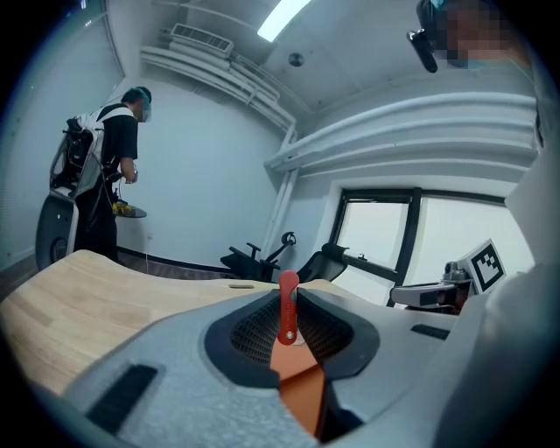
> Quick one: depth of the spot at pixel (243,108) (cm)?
171 centimeters
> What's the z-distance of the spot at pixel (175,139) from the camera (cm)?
129 centimeters
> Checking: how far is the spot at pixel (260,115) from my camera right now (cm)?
189 centimeters
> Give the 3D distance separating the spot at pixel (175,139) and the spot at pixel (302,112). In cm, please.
216 centimeters
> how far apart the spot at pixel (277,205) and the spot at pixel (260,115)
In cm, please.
163 centimeters
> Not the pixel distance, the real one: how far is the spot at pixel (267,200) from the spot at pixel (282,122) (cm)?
132 centimeters
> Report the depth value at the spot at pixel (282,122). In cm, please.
182 centimeters
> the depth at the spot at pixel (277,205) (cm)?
198 centimeters
